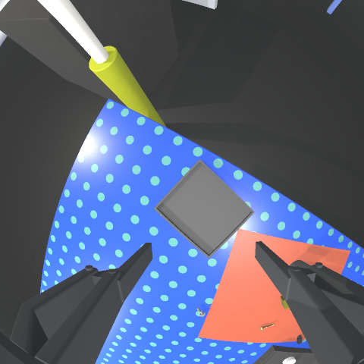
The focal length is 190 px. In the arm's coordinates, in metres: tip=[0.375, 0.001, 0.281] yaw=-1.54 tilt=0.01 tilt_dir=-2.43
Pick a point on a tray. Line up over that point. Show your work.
Tray: at (204, 209)
Spot straight below the gripper: (202, 207)
Offset right in the image: about 0.005 m
Offset up in the image: about -0.005 m
Image right, in the arm's axes = (cos(yaw), sin(yaw)) = (cos(-1.54), sin(-1.54)) = (0.031, -1.000)
Image up, in the arm's axes = (-sin(yaw), cos(yaw)) = (1.000, 0.031)
Move = offset right * image right + offset up * image up = 0.005 * (0.031, -1.000) + (-0.005) * (1.000, 0.031) = (-0.005, -0.005) m
New position = tip + move = (0.375, 0.001) + (-0.005, -0.005) = (0.370, -0.004) m
Length of the move = sqrt((-0.005)^2 + (-0.005)^2) = 0.007 m
Lined up before moving (within 0.02 m)? 0.007 < 0.02, so yes
